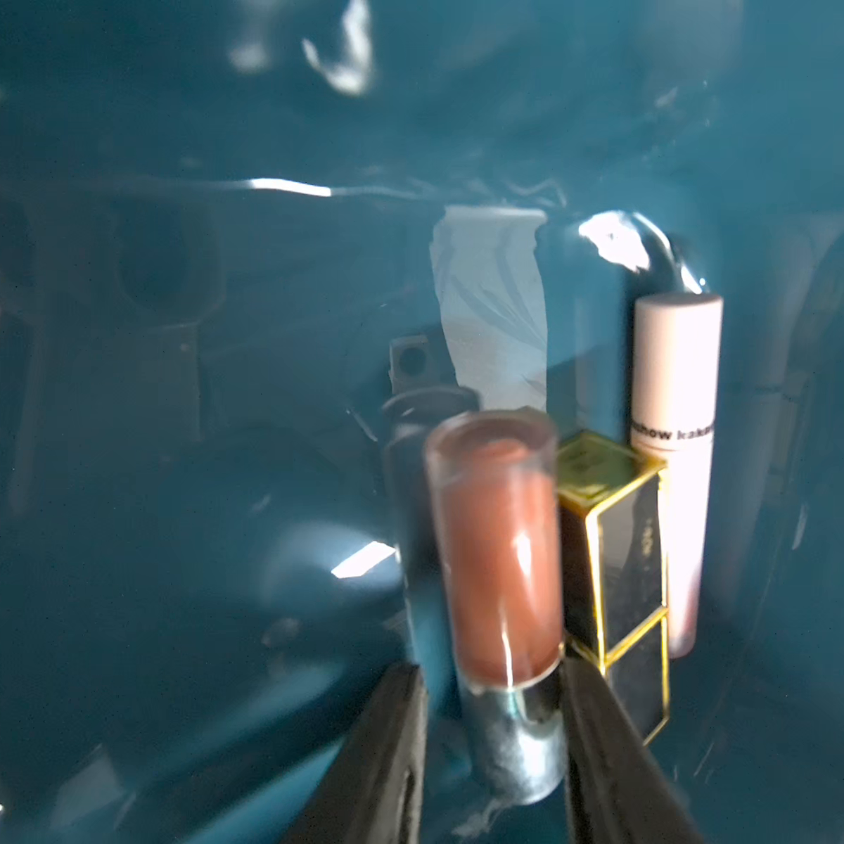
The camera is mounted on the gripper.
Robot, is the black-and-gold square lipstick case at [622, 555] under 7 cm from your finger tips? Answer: Yes.
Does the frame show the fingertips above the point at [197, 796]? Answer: Yes.
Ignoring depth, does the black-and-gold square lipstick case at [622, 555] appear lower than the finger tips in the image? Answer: No.
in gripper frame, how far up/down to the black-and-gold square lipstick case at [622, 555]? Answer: Up: 2.1 cm.
